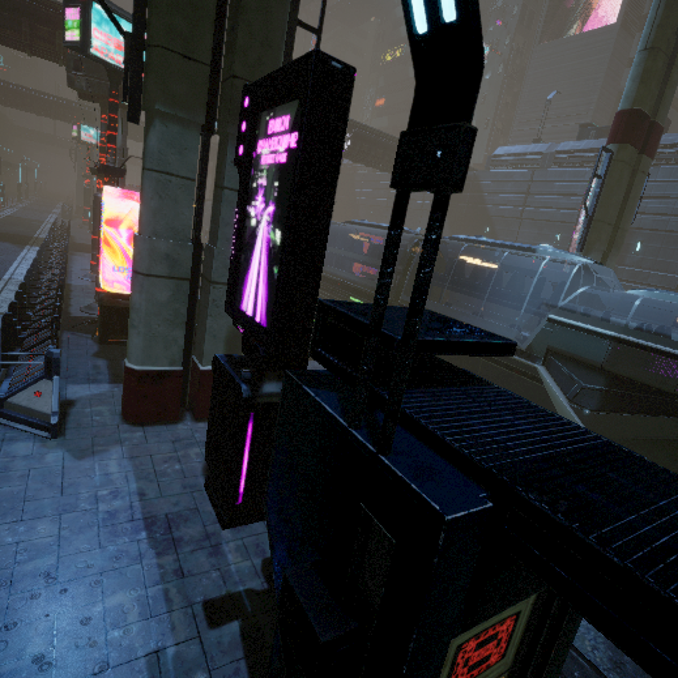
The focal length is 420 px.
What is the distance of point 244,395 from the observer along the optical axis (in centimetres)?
539

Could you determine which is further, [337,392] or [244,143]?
[244,143]

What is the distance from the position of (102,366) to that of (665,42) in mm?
19483

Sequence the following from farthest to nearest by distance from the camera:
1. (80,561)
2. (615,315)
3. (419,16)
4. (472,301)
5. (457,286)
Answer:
(472,301)
(615,315)
(457,286)
(80,561)
(419,16)

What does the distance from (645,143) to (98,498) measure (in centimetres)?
1862

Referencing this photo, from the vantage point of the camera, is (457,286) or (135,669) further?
(457,286)

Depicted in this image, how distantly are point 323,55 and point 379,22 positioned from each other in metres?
80.6

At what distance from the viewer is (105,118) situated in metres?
19.3

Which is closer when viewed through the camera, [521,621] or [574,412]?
[521,621]

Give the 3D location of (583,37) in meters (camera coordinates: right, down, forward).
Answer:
(23.57, -28.95, 39.13)

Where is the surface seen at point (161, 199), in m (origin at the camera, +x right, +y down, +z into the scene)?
(-3.03, -2.40, 7.50)

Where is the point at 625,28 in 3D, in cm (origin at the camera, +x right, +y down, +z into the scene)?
(2614, -2828, 3683)

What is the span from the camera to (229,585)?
517 cm

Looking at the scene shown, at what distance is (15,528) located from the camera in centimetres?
557

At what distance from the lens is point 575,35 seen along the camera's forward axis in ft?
131

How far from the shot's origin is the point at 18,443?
7.32 meters

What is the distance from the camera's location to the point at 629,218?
14867 millimetres

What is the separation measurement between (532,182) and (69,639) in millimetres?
35609

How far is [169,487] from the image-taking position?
680 centimetres

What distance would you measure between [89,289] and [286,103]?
56.0 feet

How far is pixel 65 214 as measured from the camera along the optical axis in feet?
159

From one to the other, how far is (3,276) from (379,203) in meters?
37.2

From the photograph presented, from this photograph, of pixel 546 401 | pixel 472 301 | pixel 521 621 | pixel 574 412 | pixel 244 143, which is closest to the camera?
pixel 521 621
